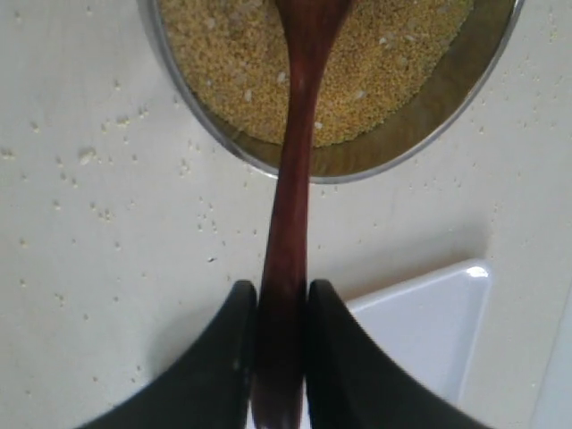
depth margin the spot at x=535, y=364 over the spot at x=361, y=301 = 195 millimetres.
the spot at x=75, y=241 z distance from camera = 194 millimetres.
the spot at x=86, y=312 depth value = 211 millimetres.
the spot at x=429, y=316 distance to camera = 350 millimetres.
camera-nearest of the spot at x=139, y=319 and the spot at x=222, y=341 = The spot at x=222, y=341.
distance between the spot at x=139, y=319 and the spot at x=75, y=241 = 57 millimetres.
